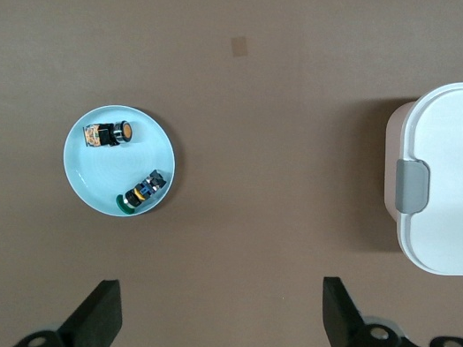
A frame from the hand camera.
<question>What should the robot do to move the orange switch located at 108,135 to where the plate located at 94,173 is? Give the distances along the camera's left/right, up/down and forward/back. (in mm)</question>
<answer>left: 41 / down: 62 / forward: 42</answer>
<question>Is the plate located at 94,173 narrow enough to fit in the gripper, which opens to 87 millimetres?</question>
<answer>no</answer>
